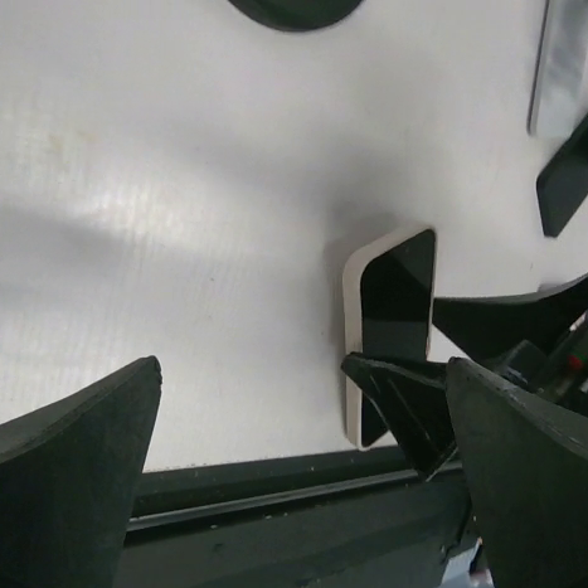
How far is the phone in front of your fingers, counting only the direction they point?
Options: 2.1 inches | 3.2 inches | 4.7 inches
Answer: 4.7 inches
How much lateral travel brings the tool tip in line with the phone?
Options: 2.0 inches to the left | 2.0 inches to the right
Answer: 2.0 inches to the right
